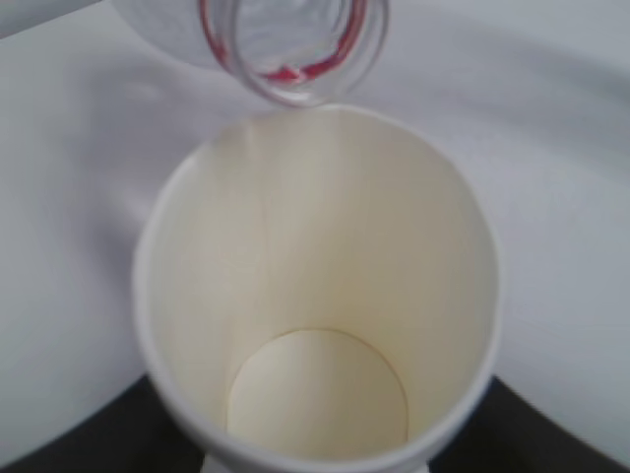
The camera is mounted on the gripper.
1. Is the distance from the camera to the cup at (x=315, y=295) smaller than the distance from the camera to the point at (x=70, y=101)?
Yes
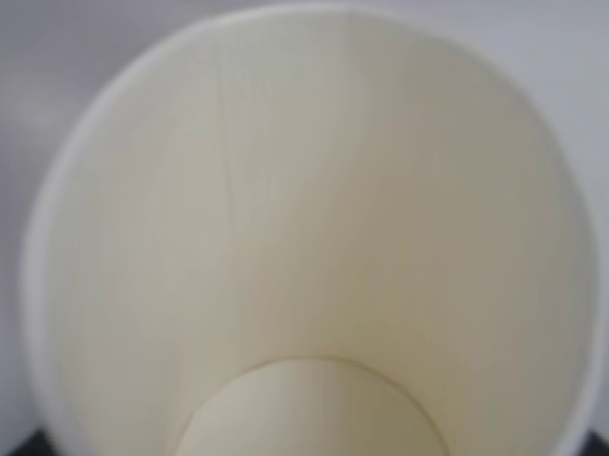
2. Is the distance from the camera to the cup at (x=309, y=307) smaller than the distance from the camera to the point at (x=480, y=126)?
No
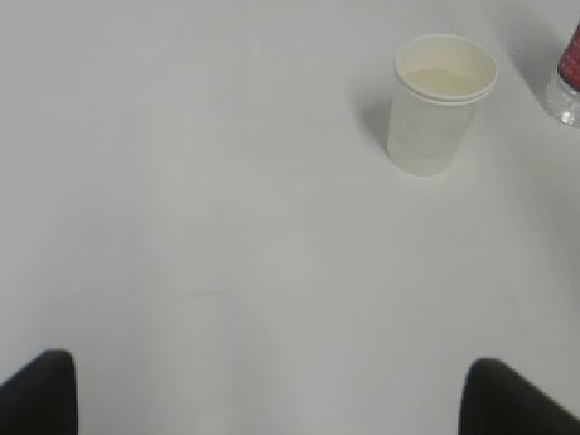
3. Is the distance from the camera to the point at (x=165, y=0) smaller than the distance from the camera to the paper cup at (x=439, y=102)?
No
